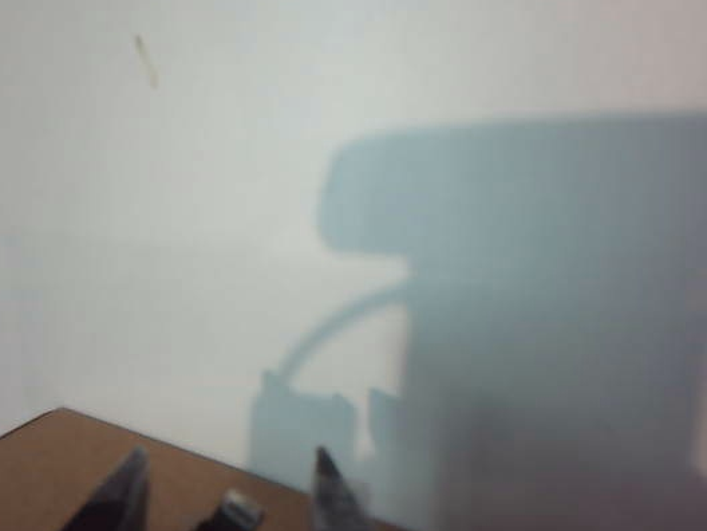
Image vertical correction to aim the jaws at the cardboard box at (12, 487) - Down
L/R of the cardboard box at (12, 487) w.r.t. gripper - Left
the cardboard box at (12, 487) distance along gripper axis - 3.5 cm
